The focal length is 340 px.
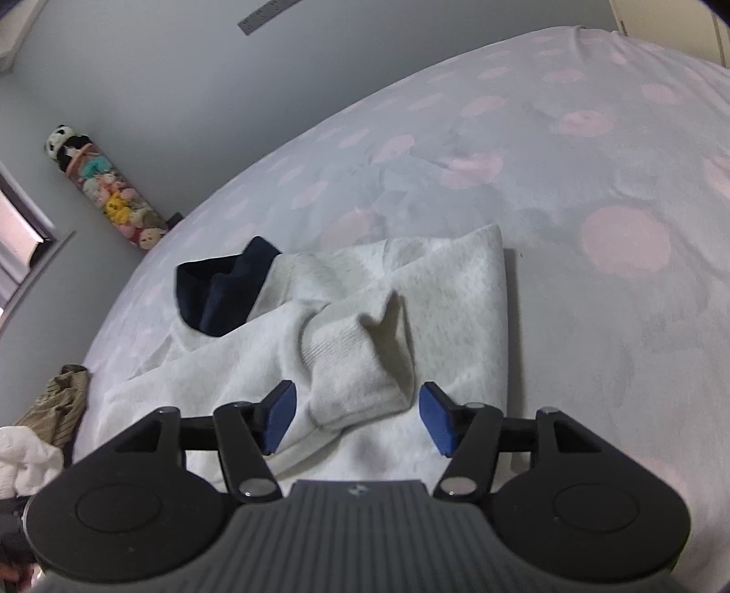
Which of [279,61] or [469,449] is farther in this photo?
[279,61]

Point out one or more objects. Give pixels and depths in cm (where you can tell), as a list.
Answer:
- polka-dot bed [616,137]: 23.8 cm
- dropped sleeve cuff [361,365]

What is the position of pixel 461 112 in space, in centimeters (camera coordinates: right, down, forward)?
(13.8, -28.5, 42.3)

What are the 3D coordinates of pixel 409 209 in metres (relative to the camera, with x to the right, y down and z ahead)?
(0.043, -0.101, 0.330)

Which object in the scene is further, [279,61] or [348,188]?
[279,61]

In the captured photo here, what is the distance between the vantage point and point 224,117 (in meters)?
1.379

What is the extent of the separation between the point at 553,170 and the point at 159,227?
2.019 m

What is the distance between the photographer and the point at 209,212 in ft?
2.679

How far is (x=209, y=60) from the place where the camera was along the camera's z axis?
45.94 inches

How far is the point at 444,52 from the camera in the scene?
119.9 cm

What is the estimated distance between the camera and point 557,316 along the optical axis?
0.185 m

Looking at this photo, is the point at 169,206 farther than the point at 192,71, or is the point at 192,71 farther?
the point at 169,206

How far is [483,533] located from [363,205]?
371mm

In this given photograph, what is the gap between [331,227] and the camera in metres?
0.384

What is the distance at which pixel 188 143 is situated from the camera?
1452 millimetres

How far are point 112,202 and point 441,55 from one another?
186.5cm

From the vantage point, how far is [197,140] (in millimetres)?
1449

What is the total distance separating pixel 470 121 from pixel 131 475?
480 mm
